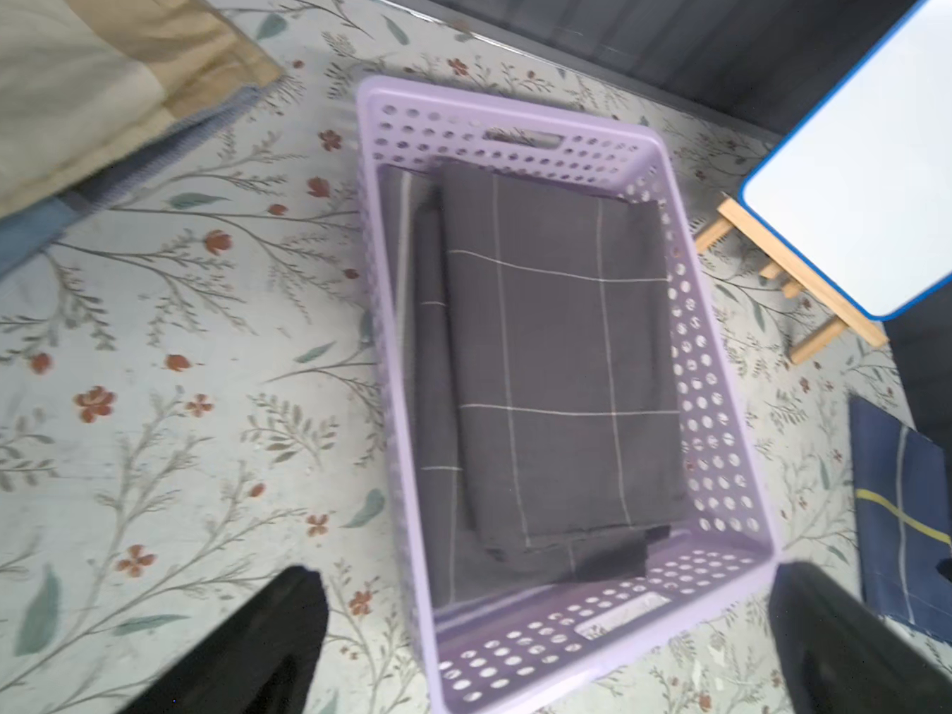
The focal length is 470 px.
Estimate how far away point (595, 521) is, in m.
0.314
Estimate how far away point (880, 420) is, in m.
0.552
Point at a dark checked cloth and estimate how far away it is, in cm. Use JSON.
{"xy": [555, 258], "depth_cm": 35.7}
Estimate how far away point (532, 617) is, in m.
0.310
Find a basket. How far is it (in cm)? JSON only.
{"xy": [508, 652], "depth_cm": 27.4}
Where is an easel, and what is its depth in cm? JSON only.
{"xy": [734, 220], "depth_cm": 43.8}
